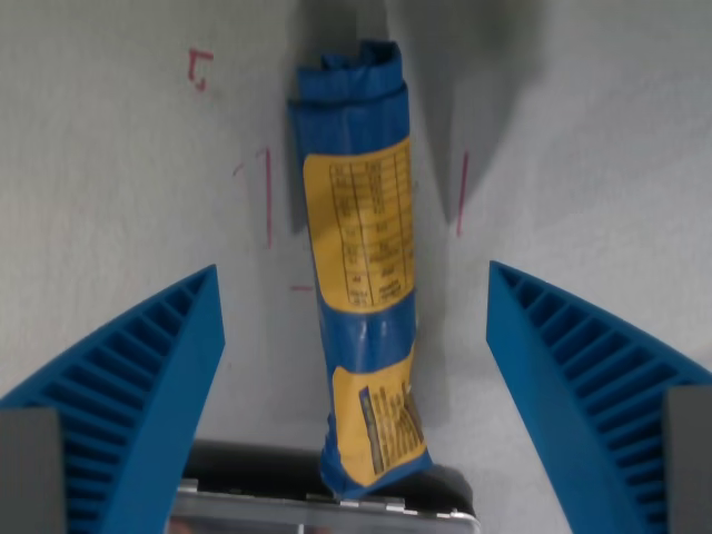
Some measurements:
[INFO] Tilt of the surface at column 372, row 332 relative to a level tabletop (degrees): 4
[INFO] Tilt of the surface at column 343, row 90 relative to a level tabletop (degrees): 27
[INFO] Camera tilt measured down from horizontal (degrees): 66
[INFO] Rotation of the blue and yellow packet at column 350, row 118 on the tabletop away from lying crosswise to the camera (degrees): 84
